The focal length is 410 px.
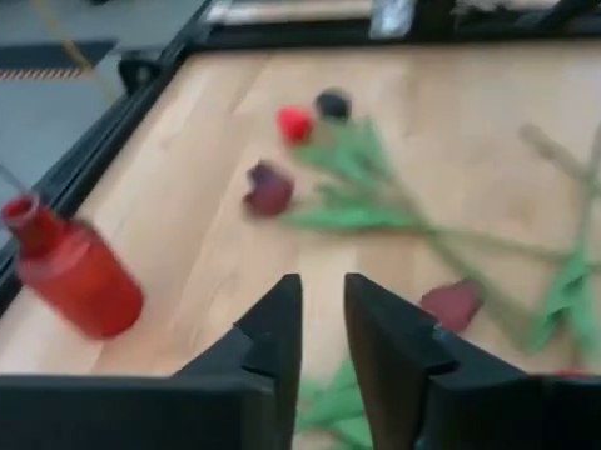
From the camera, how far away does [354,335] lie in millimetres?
94

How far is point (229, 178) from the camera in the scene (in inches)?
16.96

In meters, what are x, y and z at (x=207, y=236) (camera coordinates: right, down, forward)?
(-0.088, 0.011, 0.380)

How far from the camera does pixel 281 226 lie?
37.8cm

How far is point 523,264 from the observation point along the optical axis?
0.32 metres

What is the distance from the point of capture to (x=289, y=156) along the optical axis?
0.44 meters

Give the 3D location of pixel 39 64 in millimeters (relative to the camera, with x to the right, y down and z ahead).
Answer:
(-1837, -1132, 2767)

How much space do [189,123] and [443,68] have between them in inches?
12.96

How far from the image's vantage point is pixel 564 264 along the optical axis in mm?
319

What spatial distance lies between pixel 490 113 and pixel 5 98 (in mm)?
3030

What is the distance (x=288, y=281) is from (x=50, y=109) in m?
2.78

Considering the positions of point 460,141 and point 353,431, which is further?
point 460,141

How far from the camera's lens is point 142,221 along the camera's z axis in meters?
0.40

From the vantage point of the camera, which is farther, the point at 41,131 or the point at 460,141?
the point at 41,131

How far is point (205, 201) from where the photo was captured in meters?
0.41

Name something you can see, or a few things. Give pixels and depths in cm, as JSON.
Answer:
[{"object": "red vase", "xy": [69, 269], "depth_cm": 26.2}]

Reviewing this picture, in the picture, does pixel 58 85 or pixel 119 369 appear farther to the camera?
pixel 58 85

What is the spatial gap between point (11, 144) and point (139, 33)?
1.26 meters
